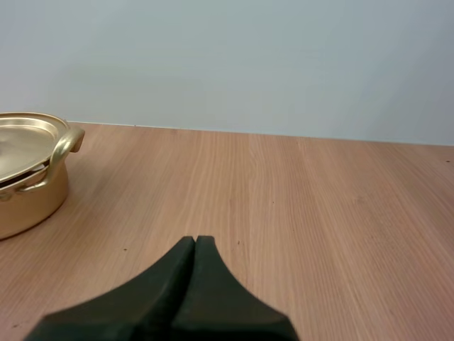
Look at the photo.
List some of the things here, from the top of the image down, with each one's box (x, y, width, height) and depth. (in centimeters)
1. gold metal pot: [0, 113, 84, 126]; 28.0 cm
2. gold pot lid: [0, 113, 70, 70]; 29.0 cm

